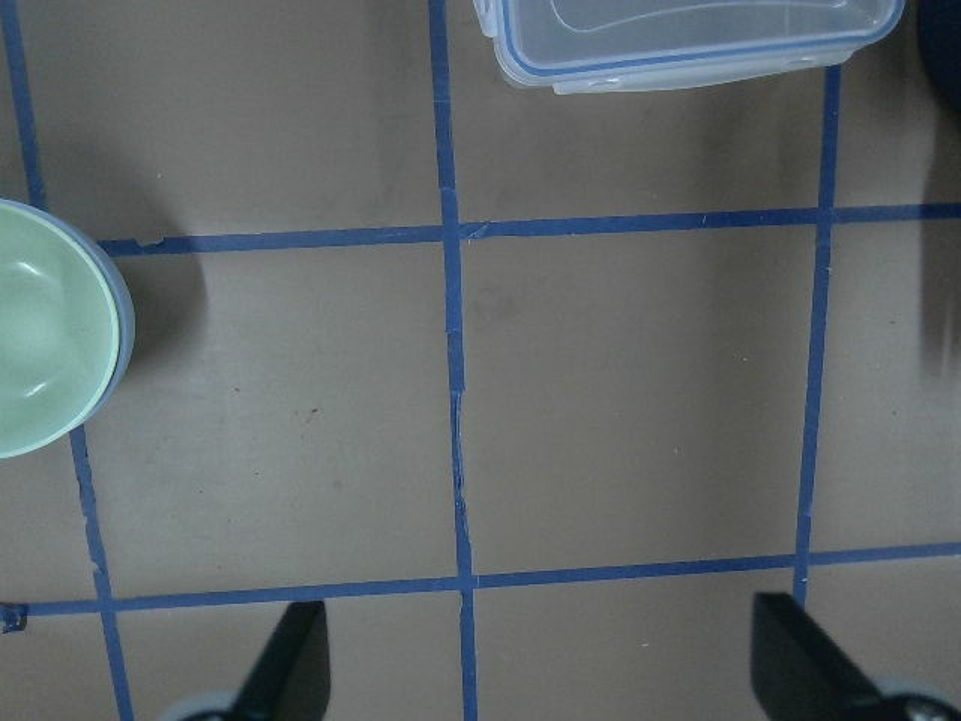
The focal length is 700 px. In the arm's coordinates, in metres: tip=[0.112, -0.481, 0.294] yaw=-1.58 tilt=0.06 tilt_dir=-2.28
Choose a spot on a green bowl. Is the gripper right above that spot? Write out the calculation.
Green bowl: at (57, 304)
Going straight down, the gripper lands at: (480, 380)
Offset right in the picture ≈ -0.258 m
Offset up in the picture ≈ 0.057 m
Picture right, in the arm's axes = (cos(yaw), sin(yaw)) = (cos(-1.58), sin(-1.58)) = (-0.009, -1.000)
Picture up, in the arm's axes = (-sin(yaw), cos(yaw)) = (1.000, -0.009)
Move = offset right · picture right + offset up · picture up = -0.258 · (-0.009, -1.000) + 0.057 · (1.000, -0.009) = (0.059, 0.257) m
New position = tip + move = (0.112, -0.481) + (0.059, 0.257) = (0.171, -0.224) m
Distance to move = √(0.059² + 0.257²) = 0.264 m
Lined up (within 0.02 m)? 0.264 ≥ 0.02, so no
